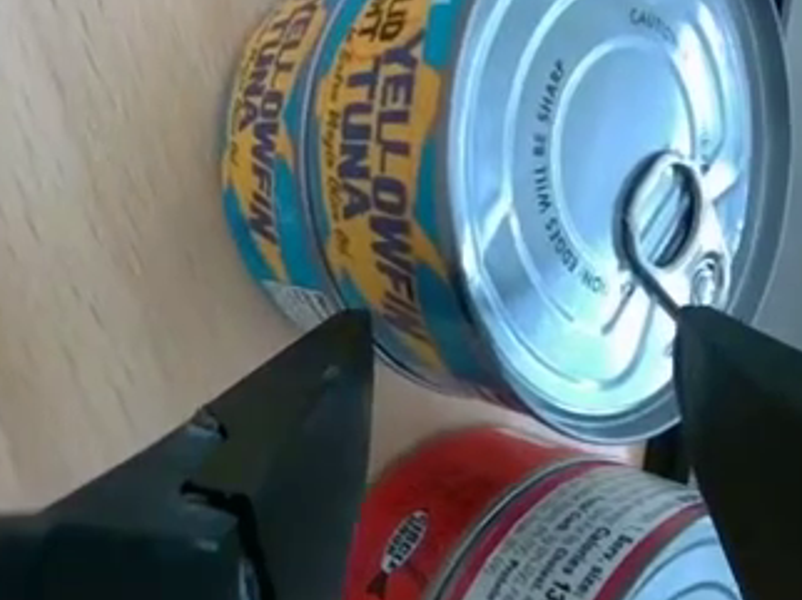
distance, fingertips to the tuna tin seen at [504, 143] - 2.8 cm.
